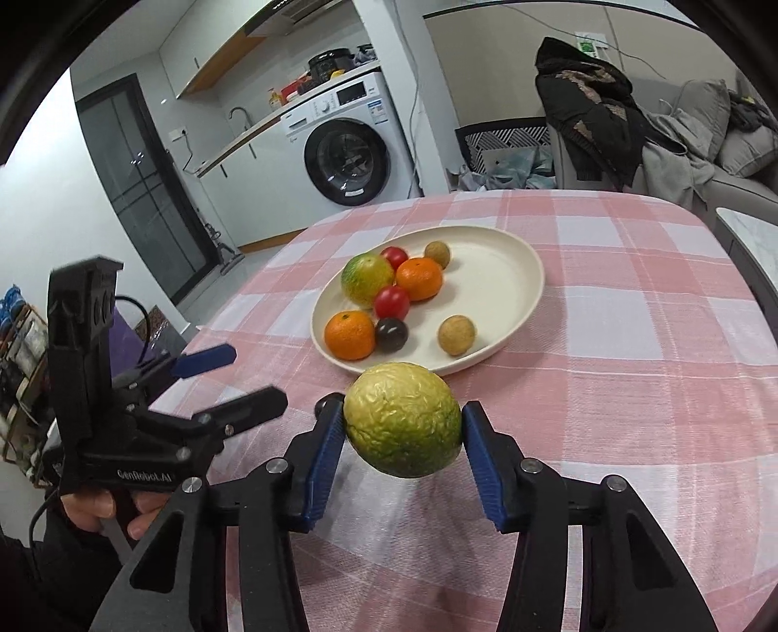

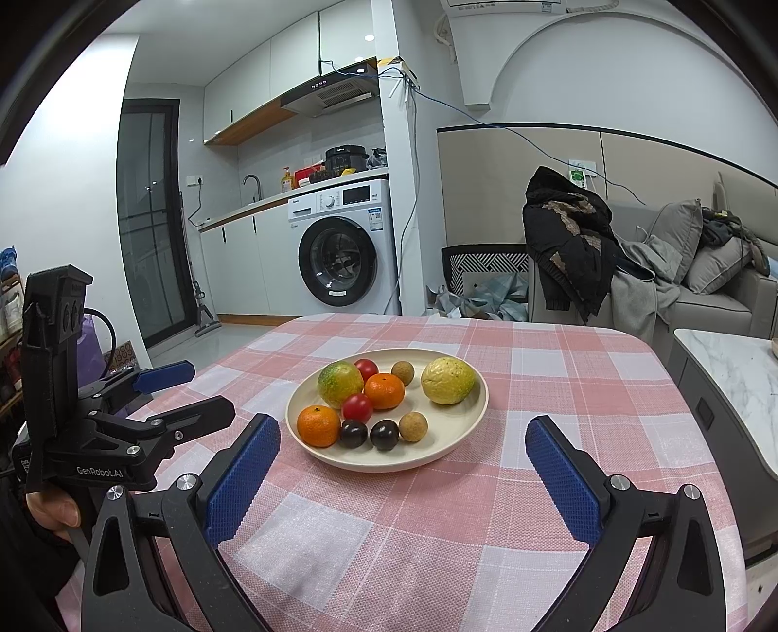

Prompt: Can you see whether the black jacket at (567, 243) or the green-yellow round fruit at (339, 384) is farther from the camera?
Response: black jacket

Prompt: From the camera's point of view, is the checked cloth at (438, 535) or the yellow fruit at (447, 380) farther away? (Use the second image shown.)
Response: yellow fruit

